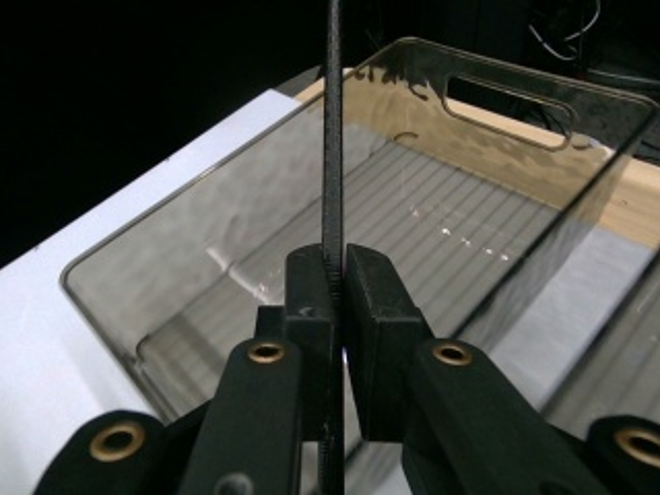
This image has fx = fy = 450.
Prompt: Is the spot at (378,124) farther from the camera than the spot at (46,314)? Return a boolean.
Response: true

Prompt: How far would I have to move to get from the spot at (378,124) to the spot at (570,23) in a straight line?
Response: The spot at (570,23) lies at a distance from the spot at (378,124) of about 1254 millimeters.

Prompt: Range to the spot at (62,238)?
Response: In this image, the depth of the spot at (62,238) is roughly 323 millimeters.

Prompt: Estimate the true distance between the spot at (62,238) and the spot at (46,314).
Response: From the spot at (62,238) to the spot at (46,314) it is 69 millimeters.

Prompt: How far away does the spot at (547,172) sit from the point where this was shot?
Response: The estimated depth of the spot at (547,172) from the camera is 288 millimeters.

Prompt: Estimate the distance between the camera and the spot at (304,188).
Response: The distance between the lens and the spot at (304,188) is 303 millimeters.

Prompt: Is the spot at (570,23) more distant from the camera than 2000 millimeters? Return a boolean.
Response: false

